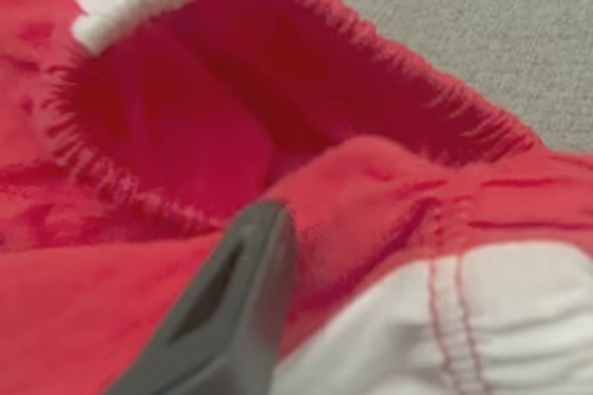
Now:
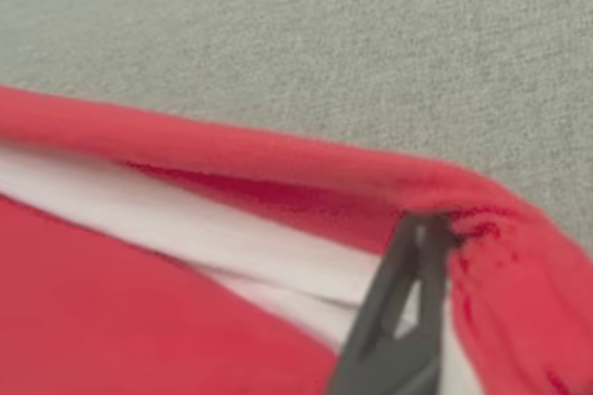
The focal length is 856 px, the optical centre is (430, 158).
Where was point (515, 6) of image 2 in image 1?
out of view
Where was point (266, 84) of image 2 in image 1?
out of view
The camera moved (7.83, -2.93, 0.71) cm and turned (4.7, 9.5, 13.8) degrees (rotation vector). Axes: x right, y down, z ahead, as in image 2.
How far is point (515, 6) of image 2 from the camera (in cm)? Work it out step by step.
In image 1: out of view, so can't triangulate
Depth by eye ~ 22.3 cm
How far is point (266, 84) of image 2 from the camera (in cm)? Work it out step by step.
In image 1: out of view, so can't triangulate
Depth by eye ~ 23.0 cm
